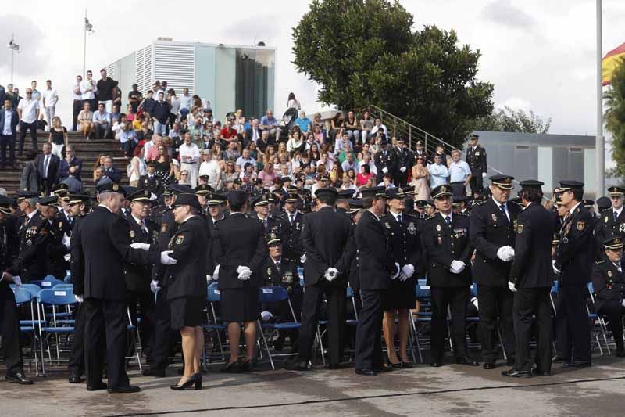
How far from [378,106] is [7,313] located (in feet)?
91.5

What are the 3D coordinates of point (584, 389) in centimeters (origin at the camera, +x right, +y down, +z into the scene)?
(267, 177, 1030)

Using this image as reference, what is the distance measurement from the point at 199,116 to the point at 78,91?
12.6 feet

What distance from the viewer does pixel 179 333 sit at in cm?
1251

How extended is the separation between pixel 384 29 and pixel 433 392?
29.9 metres

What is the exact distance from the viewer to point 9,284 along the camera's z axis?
11602 mm

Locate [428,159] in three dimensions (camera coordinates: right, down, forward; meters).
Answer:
(3.69, -1.56, 33.31)

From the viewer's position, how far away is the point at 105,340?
33.7 ft

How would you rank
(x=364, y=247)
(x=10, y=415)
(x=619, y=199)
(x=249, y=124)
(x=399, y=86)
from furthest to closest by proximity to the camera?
1. (x=399, y=86)
2. (x=249, y=124)
3. (x=619, y=199)
4. (x=364, y=247)
5. (x=10, y=415)

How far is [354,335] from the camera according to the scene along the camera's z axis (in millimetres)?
13375

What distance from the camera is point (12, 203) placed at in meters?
11.4

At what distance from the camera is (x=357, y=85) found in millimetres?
37812

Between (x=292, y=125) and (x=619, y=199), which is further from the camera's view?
(x=292, y=125)

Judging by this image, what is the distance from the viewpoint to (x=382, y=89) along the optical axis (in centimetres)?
3728

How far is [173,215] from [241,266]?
0.94m

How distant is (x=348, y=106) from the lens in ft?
127

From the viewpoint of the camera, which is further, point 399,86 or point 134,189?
point 399,86

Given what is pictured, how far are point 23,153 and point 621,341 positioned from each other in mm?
17207

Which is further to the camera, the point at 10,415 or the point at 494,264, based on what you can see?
the point at 494,264

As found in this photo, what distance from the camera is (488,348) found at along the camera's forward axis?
11617mm

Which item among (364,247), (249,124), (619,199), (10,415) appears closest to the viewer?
(10,415)

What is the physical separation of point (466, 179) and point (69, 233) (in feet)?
44.5

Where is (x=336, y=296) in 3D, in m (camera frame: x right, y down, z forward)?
(0.27, 1.00, 11.84)
